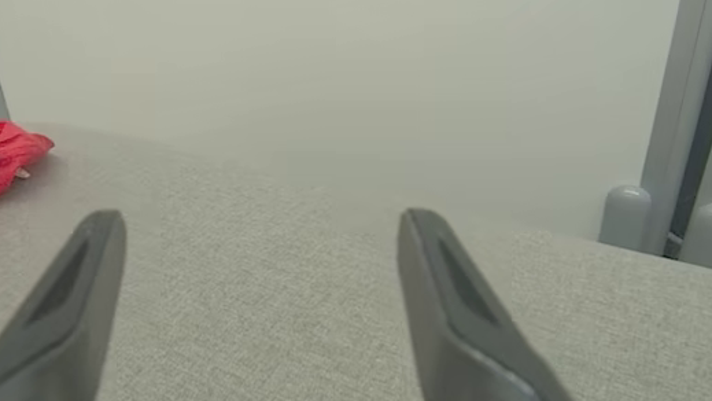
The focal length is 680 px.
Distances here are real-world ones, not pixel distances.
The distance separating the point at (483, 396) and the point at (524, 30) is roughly 623 millimeters.
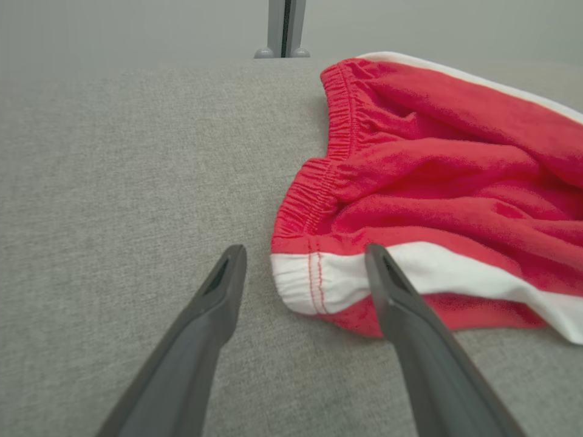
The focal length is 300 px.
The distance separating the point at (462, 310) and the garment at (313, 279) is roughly 70 millimeters.
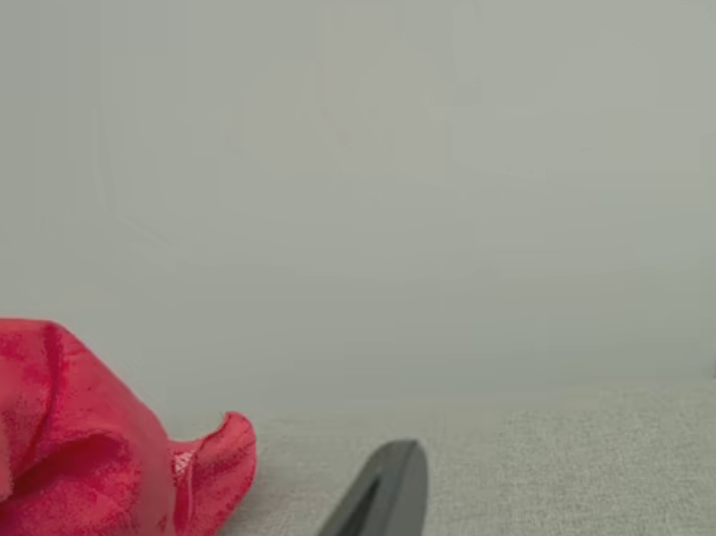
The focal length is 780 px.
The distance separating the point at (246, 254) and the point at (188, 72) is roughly 153 millimeters.
